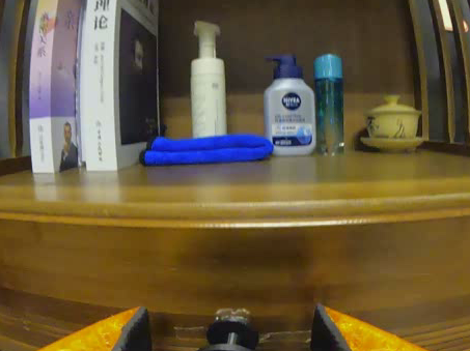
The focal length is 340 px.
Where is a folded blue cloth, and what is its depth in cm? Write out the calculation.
Pixel: (208, 149)
Opposite edges: (144, 152), (272, 146)
Size in the image = √((272 - 144)² + (152 - 146)²) = 128 px
Physical size ≈ 13.2 cm
Depth = focal length · physical size / size in the image = 340 · 13.2 / 128 = 35.1 cm
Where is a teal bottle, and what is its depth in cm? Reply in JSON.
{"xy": [329, 101], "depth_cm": 39.7}
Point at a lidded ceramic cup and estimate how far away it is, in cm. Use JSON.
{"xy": [393, 122], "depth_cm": 38.9}
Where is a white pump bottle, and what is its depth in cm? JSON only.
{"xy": [208, 83], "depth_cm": 39.0}
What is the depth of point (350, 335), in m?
0.117
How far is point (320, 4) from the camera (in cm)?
45.8
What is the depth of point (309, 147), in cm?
39.3
